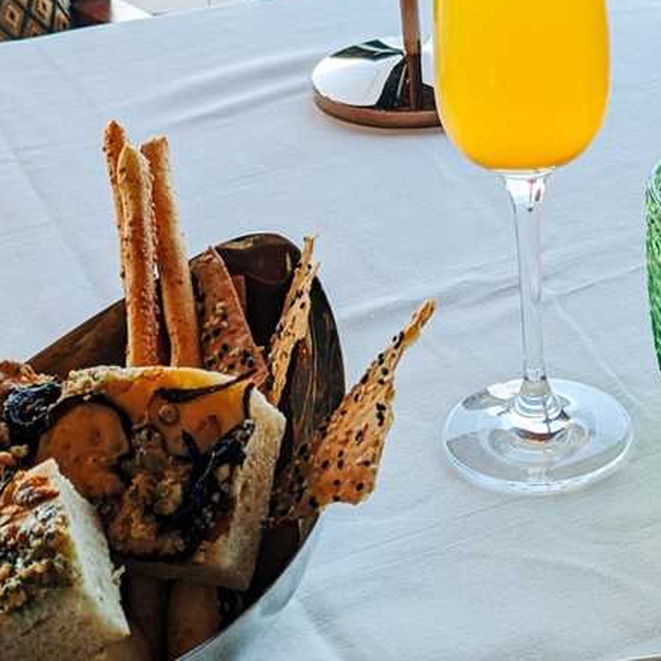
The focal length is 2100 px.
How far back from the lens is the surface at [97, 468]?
559 millimetres
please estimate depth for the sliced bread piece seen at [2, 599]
504 millimetres
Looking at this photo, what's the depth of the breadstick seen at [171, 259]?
641 millimetres
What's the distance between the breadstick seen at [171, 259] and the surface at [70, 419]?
94 millimetres
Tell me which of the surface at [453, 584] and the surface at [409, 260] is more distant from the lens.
the surface at [409, 260]
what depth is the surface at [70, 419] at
565 millimetres
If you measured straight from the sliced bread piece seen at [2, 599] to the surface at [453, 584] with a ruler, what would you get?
170 millimetres
